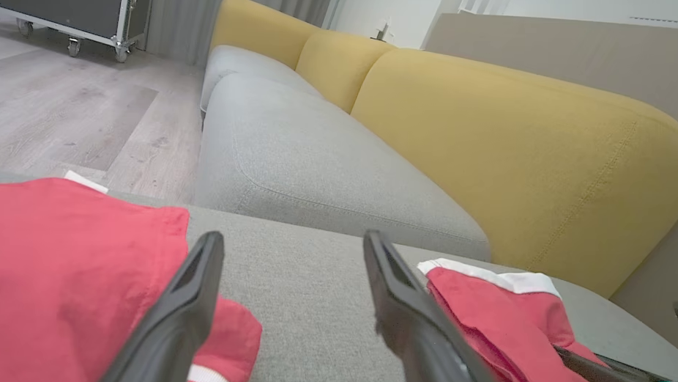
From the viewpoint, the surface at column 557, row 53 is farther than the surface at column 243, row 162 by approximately 0.589 meters.
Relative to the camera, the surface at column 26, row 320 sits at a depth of 0.105 meters.
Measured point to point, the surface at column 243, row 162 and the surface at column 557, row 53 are 1.082 meters apart.
